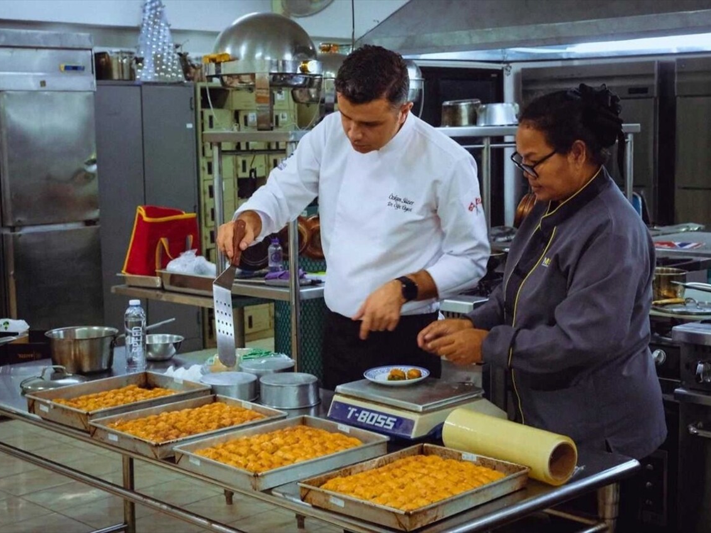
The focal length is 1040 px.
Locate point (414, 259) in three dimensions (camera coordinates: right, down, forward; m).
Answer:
(0.16, -0.02, 2.89)

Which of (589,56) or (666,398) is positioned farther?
(589,56)

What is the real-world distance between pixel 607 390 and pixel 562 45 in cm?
308

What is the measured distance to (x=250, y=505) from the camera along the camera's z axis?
449cm

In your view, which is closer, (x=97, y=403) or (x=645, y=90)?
(x=97, y=403)

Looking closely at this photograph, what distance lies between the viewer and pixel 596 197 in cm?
229

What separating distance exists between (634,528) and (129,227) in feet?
18.0

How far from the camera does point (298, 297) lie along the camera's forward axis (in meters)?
3.95

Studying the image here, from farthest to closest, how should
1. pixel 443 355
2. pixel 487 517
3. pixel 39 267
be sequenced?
pixel 39 267 → pixel 443 355 → pixel 487 517

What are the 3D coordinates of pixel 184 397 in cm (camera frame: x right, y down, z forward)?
(-45, 34, 273)

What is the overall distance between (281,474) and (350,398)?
1.48ft

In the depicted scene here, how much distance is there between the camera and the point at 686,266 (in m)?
4.75

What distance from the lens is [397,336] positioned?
2975 mm

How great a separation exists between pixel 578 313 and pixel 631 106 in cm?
667

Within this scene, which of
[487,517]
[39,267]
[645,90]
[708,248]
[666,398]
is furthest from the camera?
[645,90]

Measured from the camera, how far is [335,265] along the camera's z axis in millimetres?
2977

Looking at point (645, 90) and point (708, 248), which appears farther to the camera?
point (645, 90)

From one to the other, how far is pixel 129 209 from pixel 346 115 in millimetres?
5063

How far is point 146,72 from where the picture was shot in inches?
300

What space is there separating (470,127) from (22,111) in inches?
136

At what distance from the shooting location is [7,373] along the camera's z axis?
128 inches

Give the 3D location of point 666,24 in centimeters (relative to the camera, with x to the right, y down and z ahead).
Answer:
(131, -102, 438)

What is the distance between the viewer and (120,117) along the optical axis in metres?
7.40
